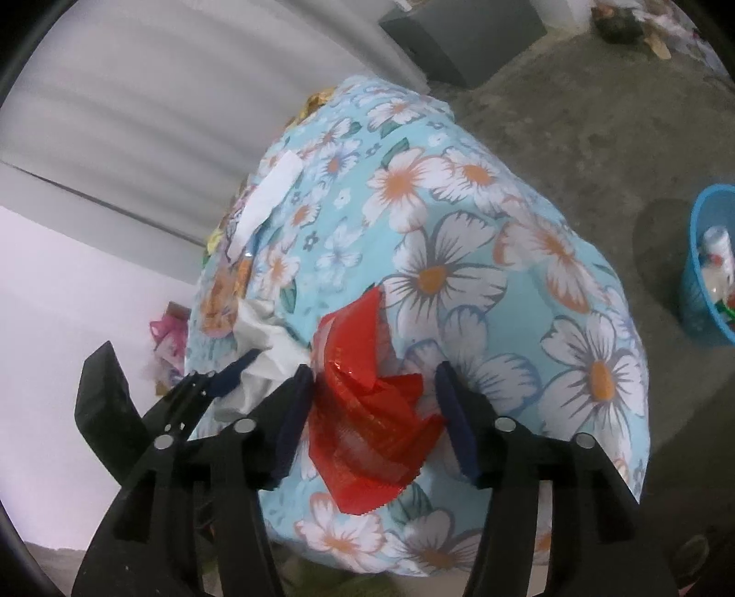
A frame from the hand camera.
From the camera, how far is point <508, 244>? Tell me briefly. 4.6in.
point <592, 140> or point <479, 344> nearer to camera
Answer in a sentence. That would be point <479, 344>.
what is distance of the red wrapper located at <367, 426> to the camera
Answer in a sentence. It's about 3.8in away.
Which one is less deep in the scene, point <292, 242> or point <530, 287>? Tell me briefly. point <530, 287>
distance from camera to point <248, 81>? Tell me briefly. 31.1in, roughly.
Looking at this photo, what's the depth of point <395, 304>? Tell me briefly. Approximately 5.3in.
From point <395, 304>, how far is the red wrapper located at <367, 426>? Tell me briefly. Close to 2.3in.
